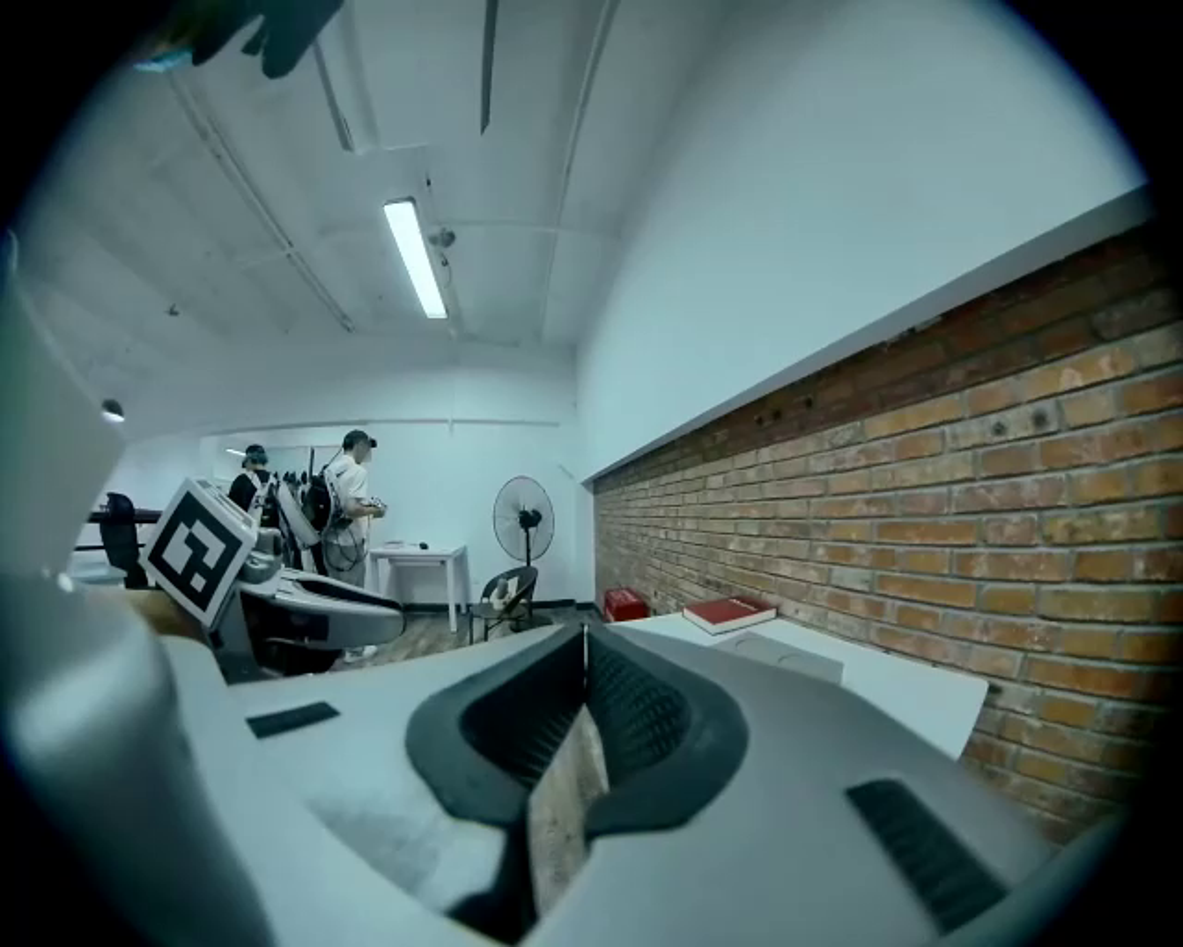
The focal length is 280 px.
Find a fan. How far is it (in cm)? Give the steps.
Pixel: (524, 518)
Opposite edges: (494, 521), (553, 521)
Size in the image = 553 - 494 = 59 px
Real size ≈ 54.5 cm
Distance from the camera = focal length × real size / size in the image = 280 × 54.5 / 59 = 258.6 cm
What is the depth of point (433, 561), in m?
2.235
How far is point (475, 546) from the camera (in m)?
2.669
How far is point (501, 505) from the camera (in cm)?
247.4
